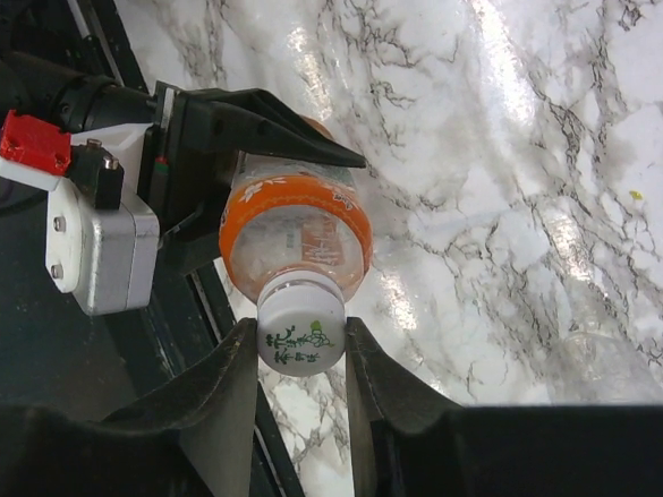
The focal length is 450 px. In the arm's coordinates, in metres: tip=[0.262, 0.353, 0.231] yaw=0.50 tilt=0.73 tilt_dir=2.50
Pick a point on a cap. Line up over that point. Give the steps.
Cap: at (302, 314)
Where the gripper would land: (303, 327)
Gap right in the picture ≈ 0.007 m
Gap up in the picture ≈ 0.010 m
Picture right, in the arm's axes = (cos(yaw), sin(yaw)) = (cos(0.50), sin(0.50)) = (0.878, 0.479)
Picture up, in the arm's axes = (-sin(yaw), cos(yaw)) = (-0.479, 0.878)
Move = gap right · picture right + gap up · picture up = 0.007 · (0.878, 0.479) + 0.010 · (-0.479, 0.878) = (0.001, 0.012) m
Goal = tip + move = (0.262, 0.353) + (0.001, 0.012) = (0.263, 0.365) m
Length of the move = √(0.001² + 0.012²) = 0.012 m
Lined up already (within 0.02 m)? 0.012 < 0.02, so yes
